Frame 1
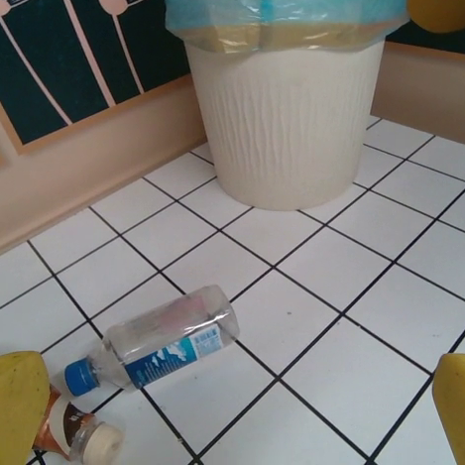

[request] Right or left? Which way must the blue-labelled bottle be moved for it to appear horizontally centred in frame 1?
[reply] right
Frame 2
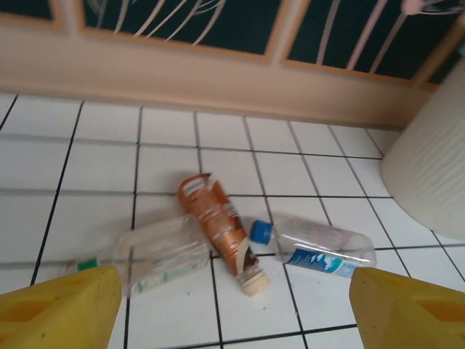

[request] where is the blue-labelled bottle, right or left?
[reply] right
